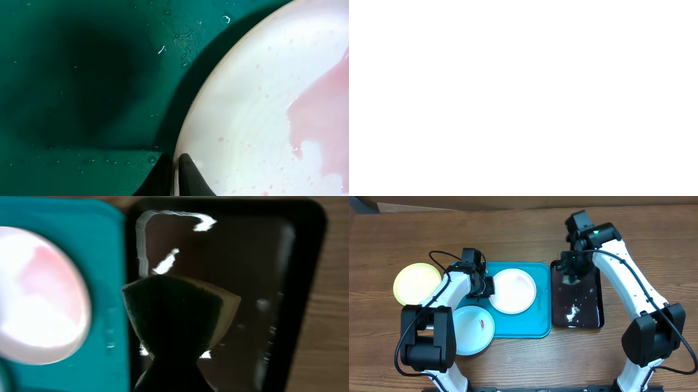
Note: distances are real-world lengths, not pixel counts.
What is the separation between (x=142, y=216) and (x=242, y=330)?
7.33 inches

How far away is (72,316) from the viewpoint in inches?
9.60

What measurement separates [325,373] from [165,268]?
0.837ft

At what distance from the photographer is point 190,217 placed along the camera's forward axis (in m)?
0.197

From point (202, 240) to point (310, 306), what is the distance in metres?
0.153

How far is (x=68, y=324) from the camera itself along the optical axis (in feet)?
0.813

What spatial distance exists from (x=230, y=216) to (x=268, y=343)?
16.5 centimetres

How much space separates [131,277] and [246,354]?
0.180 meters

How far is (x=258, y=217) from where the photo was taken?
0.622 ft

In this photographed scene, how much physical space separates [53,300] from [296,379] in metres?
0.352

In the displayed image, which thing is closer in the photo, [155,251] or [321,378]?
[155,251]

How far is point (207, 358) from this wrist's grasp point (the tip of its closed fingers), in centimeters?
16.6

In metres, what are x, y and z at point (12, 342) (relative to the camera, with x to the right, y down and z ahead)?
(-0.242, 0.075, 0.265)

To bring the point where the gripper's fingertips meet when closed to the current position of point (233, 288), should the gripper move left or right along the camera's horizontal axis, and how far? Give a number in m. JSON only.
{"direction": "right", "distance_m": 0.074}

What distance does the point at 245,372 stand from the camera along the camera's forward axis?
0.243 meters

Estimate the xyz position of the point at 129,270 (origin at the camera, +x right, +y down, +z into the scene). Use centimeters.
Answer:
(-4.9, -2.5, 19.8)

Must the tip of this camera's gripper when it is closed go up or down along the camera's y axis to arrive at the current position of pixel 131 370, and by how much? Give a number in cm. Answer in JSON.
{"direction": "down", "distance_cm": 6.7}

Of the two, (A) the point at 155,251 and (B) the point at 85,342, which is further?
(B) the point at 85,342

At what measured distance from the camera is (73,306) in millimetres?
239

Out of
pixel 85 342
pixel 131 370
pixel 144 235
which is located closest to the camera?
pixel 144 235

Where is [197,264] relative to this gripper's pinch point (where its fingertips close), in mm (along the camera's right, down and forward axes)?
(30, -69, 116)

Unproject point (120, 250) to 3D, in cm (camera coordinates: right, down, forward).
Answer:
(-6.4, -5.2, 21.4)

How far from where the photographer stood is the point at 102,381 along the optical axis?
0.273 m

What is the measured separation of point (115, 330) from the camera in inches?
9.66

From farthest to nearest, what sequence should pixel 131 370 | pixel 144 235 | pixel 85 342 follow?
pixel 85 342, pixel 131 370, pixel 144 235

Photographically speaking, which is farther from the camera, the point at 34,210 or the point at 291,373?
the point at 291,373

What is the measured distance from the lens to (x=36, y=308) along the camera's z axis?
0.247m
